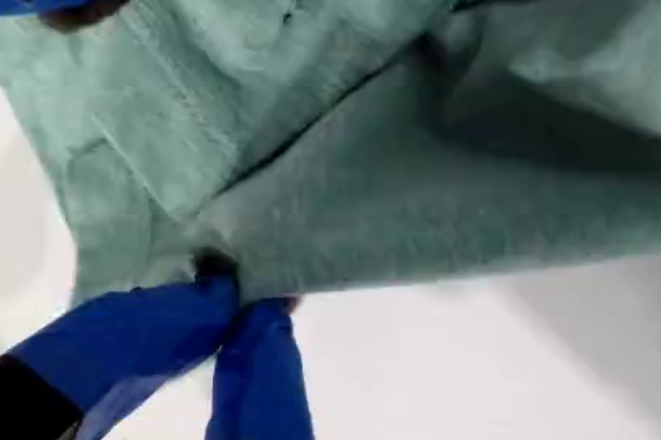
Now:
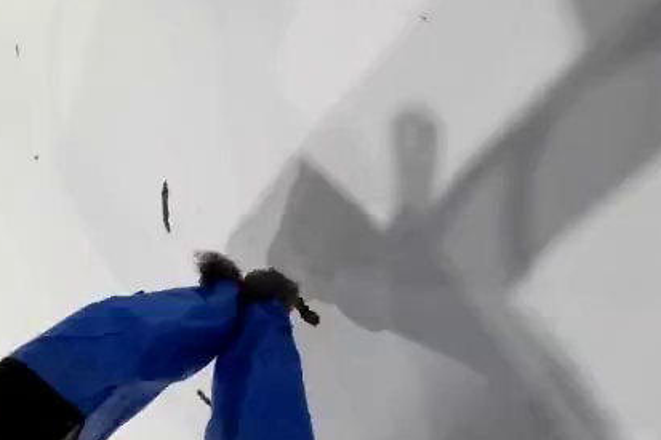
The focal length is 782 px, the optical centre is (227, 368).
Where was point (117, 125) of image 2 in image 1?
out of view
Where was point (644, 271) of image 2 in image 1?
out of view
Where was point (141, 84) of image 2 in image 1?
out of view
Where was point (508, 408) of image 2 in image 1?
out of view
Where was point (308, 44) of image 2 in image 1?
out of view
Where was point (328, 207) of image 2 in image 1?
out of view
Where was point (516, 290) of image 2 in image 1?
out of view
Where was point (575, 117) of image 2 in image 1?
out of view
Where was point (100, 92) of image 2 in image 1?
out of view
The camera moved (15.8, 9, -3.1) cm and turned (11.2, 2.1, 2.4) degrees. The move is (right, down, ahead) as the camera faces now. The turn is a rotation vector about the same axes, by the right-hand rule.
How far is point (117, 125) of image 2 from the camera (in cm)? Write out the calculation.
Same point in image 1: out of view, so can't triangulate
Depth ≈ 19.0 cm
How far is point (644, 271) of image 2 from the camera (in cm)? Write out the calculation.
Same point in image 1: out of view, so can't triangulate
Depth ≈ 12.5 cm
